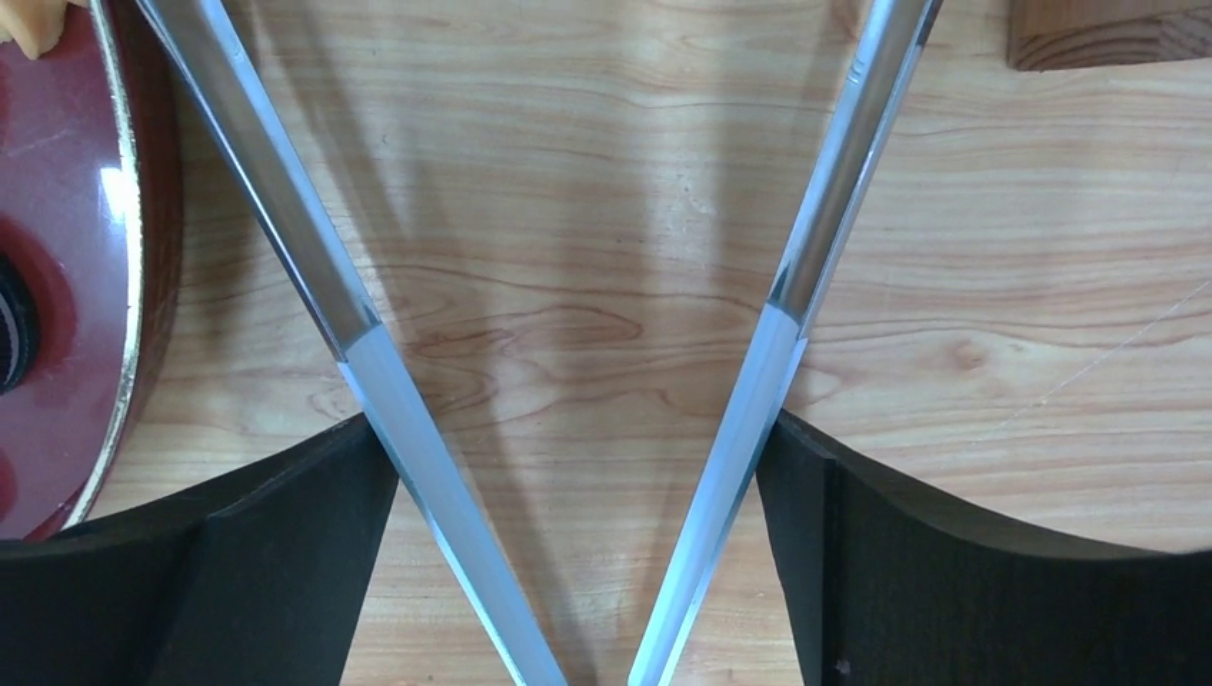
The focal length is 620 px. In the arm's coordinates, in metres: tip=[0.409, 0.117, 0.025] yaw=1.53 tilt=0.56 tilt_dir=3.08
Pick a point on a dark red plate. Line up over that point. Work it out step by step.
Dark red plate: at (90, 167)
Going straight down, the gripper lands at: (576, 413)
Offset right in the image ≈ -0.099 m
Offset up in the image ≈ 0.059 m
Image right, in the arm's axes = (cos(yaw), sin(yaw)) = (cos(1.53), sin(1.53)) = (0.041, 0.999)
Image up, in the arm's axes = (-sin(yaw), cos(yaw)) = (-0.999, 0.041)
Move = offset right × image right + offset up × image up = -0.099 × (0.041, 0.999) + 0.059 × (-0.999, 0.041) = (-0.063, -0.096) m
Goal = tip + move = (0.409, 0.117) + (-0.063, -0.096) = (0.346, 0.021) m
Distance to move = √((-0.063)² + (-0.096)²) = 0.115 m
Lined up already (within 0.02 m)? 0.115 ≥ 0.02, so no
